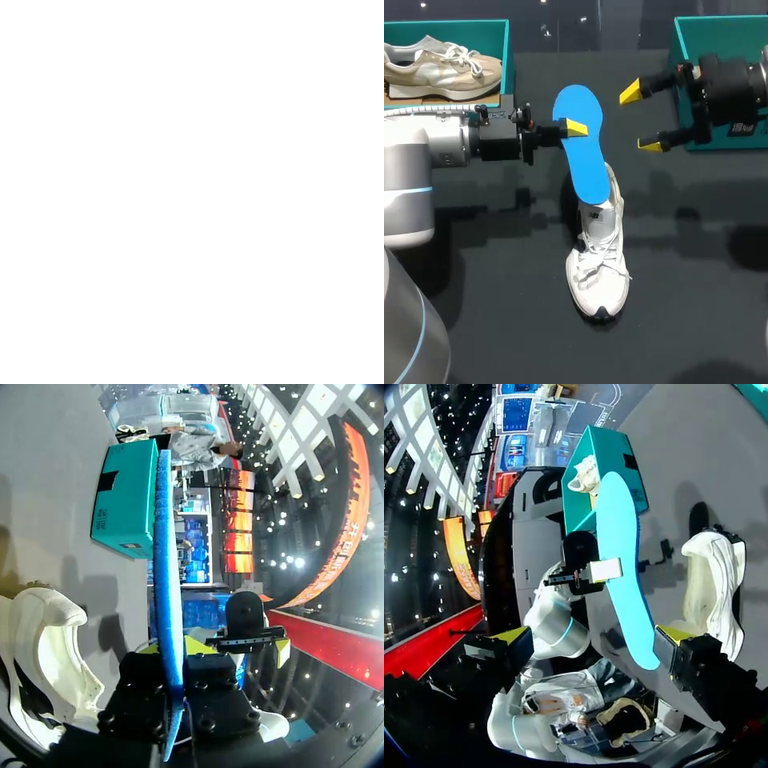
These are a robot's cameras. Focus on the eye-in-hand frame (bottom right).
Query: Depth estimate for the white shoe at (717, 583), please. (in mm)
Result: 177
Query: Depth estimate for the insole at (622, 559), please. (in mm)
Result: 185
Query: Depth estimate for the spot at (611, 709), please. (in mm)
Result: 1513
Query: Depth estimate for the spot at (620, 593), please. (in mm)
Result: 199
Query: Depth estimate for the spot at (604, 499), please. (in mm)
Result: 208
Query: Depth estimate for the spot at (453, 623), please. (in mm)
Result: 5073
